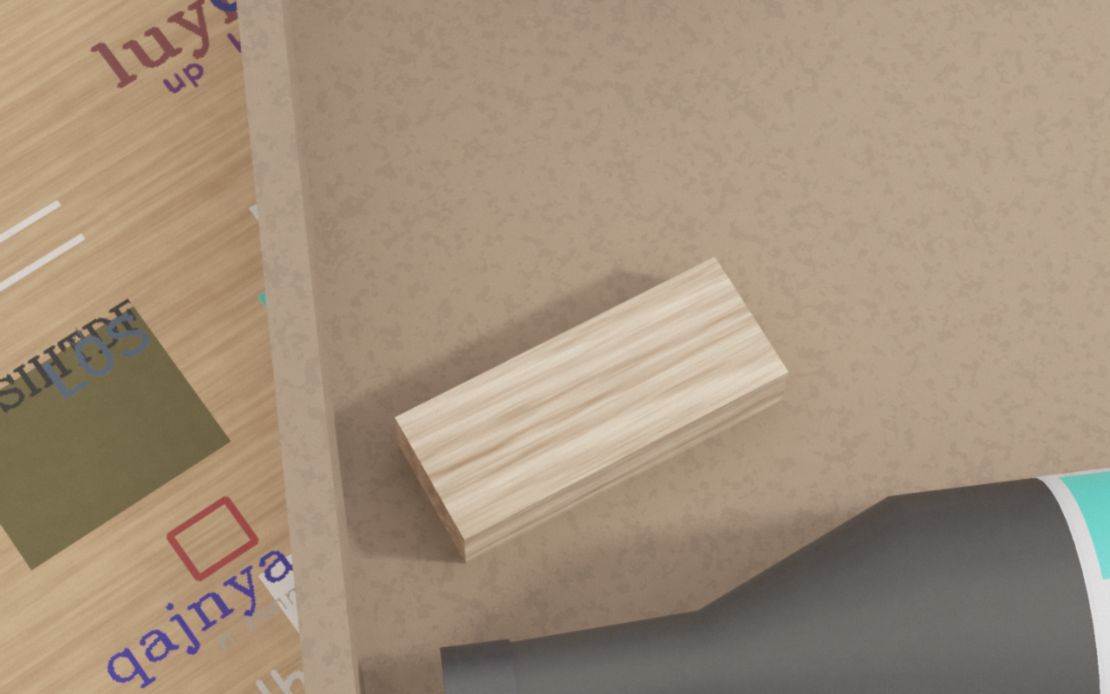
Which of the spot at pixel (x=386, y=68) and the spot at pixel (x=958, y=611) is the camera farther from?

spot at pixel (x=386, y=68)

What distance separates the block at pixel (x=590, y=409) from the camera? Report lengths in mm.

663

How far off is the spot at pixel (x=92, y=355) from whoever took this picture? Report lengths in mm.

693

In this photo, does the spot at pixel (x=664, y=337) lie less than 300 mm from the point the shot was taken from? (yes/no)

no

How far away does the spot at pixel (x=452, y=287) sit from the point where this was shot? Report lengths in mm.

699

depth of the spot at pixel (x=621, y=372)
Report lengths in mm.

668

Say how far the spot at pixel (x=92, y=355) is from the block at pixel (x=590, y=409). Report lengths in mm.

141

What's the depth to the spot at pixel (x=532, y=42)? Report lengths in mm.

730

